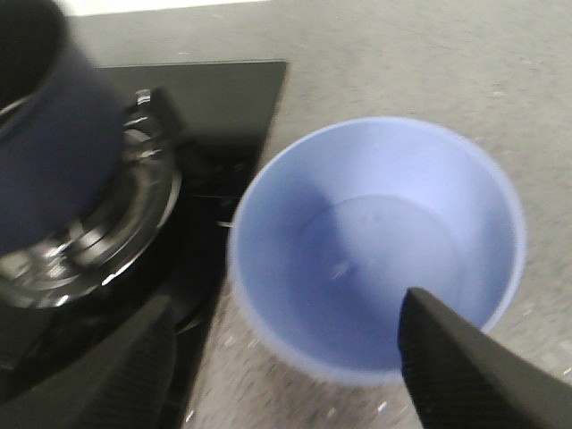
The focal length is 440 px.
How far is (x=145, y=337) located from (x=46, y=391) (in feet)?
0.071

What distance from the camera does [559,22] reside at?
0.371 metres

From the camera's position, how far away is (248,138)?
14.73 inches

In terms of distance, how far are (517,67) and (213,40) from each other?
29.4cm

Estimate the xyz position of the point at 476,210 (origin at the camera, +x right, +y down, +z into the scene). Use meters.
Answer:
(0.108, 0.003, 0.254)

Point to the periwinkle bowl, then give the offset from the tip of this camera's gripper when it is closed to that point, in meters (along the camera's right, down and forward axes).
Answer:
[375,242], offset (0.057, -0.007, 0.174)

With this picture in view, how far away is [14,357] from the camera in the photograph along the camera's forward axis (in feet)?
1.028

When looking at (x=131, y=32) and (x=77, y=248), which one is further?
(x=131, y=32)

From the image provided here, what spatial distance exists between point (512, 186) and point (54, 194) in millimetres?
295

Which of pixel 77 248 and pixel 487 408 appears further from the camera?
pixel 77 248

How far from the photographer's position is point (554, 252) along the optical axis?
272 millimetres

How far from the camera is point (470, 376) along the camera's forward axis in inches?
3.02

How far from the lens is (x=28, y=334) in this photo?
321mm

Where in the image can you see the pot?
(45,144)

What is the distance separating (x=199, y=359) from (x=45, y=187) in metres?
0.142

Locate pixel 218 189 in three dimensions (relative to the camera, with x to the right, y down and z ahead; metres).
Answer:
(-0.057, -0.012, 0.353)

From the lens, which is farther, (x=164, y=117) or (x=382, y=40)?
(x=382, y=40)

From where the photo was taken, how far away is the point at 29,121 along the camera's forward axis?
0.233 m

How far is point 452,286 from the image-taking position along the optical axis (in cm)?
26.0
